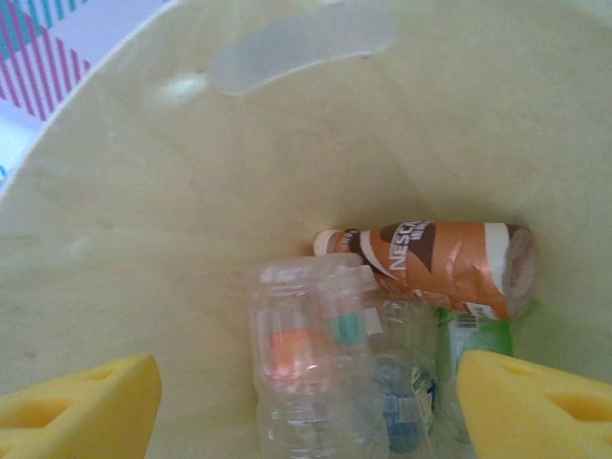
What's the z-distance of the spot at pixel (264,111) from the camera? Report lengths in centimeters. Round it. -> 19 cm
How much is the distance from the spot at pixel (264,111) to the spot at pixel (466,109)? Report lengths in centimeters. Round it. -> 10 cm
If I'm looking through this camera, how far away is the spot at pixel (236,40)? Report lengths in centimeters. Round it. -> 16 cm
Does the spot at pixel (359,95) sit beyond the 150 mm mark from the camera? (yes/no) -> yes
